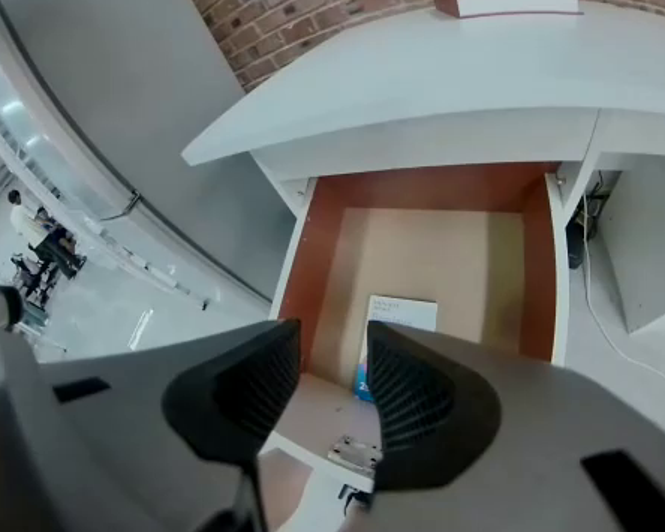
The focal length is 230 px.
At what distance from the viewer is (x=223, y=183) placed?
1.998 ft

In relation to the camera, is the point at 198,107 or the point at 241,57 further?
the point at 241,57

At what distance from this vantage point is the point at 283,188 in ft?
0.887

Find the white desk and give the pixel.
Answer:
(492, 62)

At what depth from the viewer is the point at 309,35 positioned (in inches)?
17.65

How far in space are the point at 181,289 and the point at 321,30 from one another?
1254mm

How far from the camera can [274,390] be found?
9.5cm

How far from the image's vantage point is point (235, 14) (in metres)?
0.404

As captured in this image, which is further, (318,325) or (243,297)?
(243,297)

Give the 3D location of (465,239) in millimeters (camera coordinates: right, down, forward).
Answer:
(193, -33, 302)

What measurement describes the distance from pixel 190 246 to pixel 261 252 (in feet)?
0.894

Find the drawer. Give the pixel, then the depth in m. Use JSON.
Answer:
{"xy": [309, 240], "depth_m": 0.311}

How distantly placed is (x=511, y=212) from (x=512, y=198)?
34 mm

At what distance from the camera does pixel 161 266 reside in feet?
2.471

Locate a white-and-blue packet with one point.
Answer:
(402, 318)

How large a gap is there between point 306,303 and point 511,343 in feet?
0.918

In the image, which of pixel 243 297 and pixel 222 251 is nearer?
pixel 222 251

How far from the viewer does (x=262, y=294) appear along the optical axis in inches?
31.83

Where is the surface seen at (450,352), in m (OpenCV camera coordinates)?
(0.037, 0.029, 0.068)

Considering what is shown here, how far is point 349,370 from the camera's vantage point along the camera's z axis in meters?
0.336
